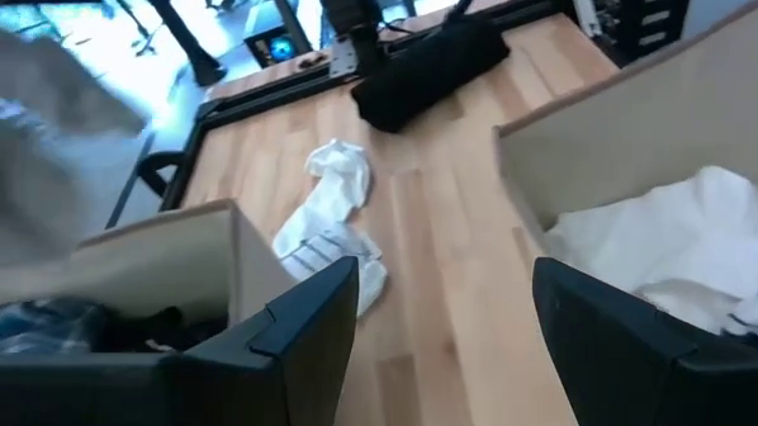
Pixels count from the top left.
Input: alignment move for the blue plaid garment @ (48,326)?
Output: left 275 mm and down 127 mm
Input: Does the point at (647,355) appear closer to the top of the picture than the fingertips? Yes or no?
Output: no
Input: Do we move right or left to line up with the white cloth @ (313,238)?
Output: left
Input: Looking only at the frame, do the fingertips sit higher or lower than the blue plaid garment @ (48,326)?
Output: higher
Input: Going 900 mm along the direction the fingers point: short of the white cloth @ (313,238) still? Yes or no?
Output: no
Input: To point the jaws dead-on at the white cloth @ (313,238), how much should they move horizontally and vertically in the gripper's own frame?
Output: left 125 mm and down 144 mm
